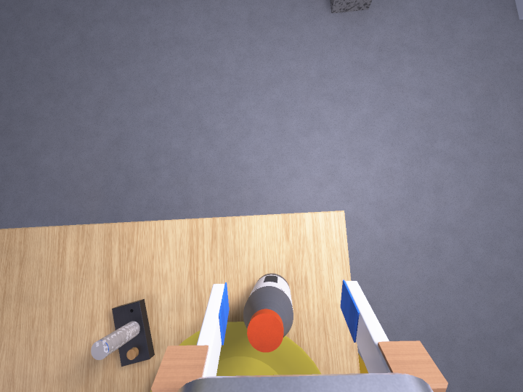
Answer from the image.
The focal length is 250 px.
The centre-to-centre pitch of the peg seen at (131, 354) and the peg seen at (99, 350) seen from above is 3cm.
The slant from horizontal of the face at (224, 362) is 2°.
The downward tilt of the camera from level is 80°.
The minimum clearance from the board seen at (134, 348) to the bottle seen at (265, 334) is 16cm.
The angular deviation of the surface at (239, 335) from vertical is 64°.
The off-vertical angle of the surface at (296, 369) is 64°.
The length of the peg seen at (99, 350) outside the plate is 6cm.
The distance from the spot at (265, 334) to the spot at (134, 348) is 24cm.
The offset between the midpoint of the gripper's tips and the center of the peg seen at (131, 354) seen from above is 24cm.
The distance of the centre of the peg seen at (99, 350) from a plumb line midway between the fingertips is 23cm.
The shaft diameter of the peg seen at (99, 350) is 2cm.
